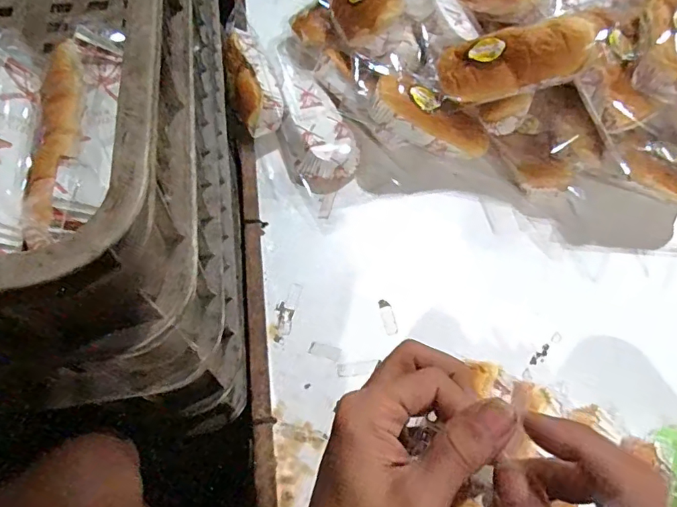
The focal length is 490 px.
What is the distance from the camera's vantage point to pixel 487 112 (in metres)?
0.550

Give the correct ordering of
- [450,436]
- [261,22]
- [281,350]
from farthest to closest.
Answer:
[261,22] → [281,350] → [450,436]

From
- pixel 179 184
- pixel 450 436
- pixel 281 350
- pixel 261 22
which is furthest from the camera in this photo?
pixel 261 22

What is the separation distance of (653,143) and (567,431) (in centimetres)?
44.0

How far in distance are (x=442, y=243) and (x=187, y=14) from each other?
0.340 metres

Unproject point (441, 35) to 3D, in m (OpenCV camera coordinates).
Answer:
(0.121, -0.257, 0.569)

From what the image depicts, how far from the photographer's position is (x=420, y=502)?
0.209 metres

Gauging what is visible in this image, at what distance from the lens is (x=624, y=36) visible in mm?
519

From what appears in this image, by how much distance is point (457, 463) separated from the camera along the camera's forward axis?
0.690 feet

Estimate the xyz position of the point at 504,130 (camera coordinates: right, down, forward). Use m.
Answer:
(0.192, -0.143, 0.561)

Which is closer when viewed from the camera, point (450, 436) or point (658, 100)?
point (450, 436)

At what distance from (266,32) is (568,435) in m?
0.657

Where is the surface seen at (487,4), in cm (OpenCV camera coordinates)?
(18.4, -30.8, 59.6)

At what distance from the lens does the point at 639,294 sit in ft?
1.720

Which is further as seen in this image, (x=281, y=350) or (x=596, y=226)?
(x=596, y=226)

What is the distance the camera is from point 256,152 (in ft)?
1.958

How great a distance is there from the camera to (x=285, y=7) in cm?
72.6

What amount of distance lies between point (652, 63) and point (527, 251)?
0.220m

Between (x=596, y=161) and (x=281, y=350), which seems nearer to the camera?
(x=281, y=350)

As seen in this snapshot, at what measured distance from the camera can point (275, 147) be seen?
61.3cm

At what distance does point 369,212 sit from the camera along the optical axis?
55.9cm

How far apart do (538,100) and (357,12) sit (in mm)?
236

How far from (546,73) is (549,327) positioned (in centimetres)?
26.1
